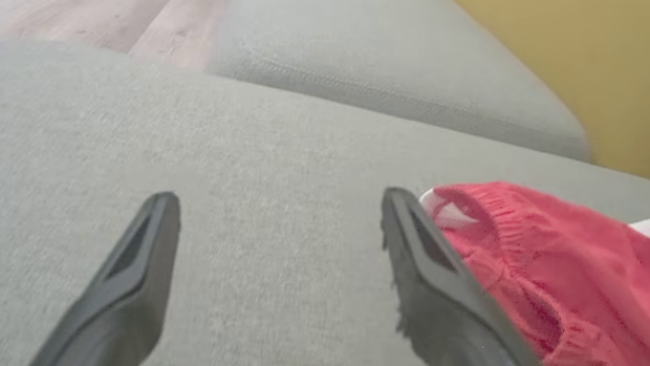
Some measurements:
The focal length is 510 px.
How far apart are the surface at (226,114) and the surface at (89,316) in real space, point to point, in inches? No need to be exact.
14
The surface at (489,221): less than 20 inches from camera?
Yes.
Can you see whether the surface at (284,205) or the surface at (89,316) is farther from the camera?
surface at (284,205)
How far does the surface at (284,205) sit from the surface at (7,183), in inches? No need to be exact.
6
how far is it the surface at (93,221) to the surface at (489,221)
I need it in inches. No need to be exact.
8
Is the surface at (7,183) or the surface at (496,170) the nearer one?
surface at (7,183)
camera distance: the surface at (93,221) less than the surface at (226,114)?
Yes.
